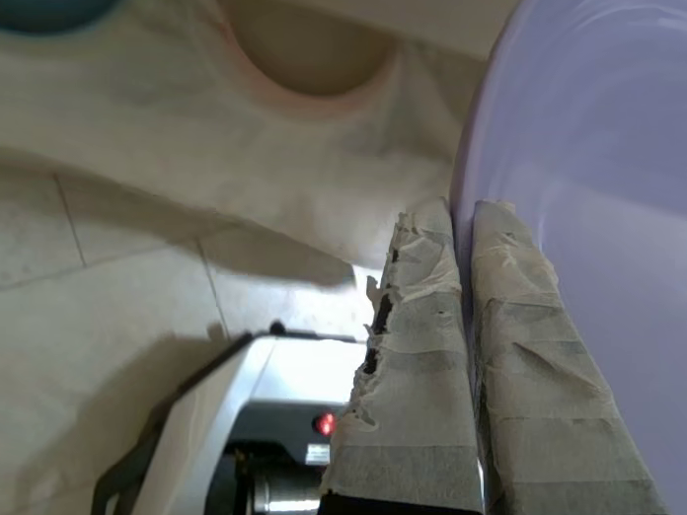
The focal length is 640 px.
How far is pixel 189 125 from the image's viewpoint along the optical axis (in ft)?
2.213

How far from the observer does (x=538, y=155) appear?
15.8 cm

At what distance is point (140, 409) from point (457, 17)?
909 millimetres

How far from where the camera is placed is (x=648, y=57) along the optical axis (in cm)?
16.9

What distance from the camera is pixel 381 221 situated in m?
0.815

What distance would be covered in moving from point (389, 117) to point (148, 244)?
1.698 feet

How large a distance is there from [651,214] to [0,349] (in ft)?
3.360

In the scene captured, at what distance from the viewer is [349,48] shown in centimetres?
71.2

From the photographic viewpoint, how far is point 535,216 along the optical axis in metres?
0.158

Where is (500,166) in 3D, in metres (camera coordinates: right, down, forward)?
(0.038, -0.022, 0.151)

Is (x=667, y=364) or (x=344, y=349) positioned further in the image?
(x=344, y=349)

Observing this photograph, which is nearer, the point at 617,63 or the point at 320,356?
the point at 617,63

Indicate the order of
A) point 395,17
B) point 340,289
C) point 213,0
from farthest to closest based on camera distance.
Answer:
point 340,289, point 213,0, point 395,17

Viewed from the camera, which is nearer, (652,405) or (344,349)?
(652,405)

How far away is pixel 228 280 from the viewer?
1.122 metres

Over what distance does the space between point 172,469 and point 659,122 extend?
2.519ft

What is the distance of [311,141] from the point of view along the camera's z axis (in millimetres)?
712

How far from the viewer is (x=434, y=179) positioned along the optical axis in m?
0.778

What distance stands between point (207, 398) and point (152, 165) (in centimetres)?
31.2

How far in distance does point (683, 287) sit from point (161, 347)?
0.994 meters

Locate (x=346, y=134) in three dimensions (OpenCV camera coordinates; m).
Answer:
(0.007, -0.139, 0.724)

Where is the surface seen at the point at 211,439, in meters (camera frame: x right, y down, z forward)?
(-0.163, 0.230, 0.827)

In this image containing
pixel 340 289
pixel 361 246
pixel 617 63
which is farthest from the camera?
pixel 340 289
